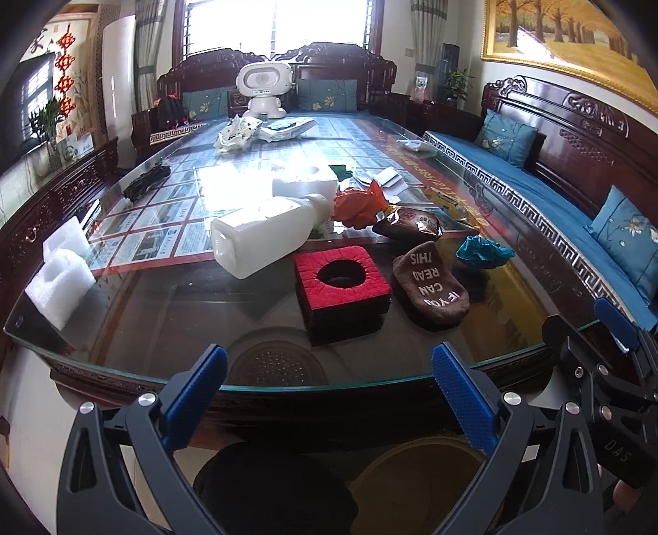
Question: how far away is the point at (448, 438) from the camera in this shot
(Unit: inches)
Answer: approximately 13.1 inches

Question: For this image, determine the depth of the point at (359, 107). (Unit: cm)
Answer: approximately 191.0 centimetres

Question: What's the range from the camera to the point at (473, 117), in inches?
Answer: approximately 54.4 inches

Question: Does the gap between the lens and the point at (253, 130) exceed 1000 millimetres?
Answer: no

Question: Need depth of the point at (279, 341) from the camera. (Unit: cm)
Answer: approximately 19.0 centimetres

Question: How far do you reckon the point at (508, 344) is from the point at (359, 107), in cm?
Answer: approximately 233.4 centimetres

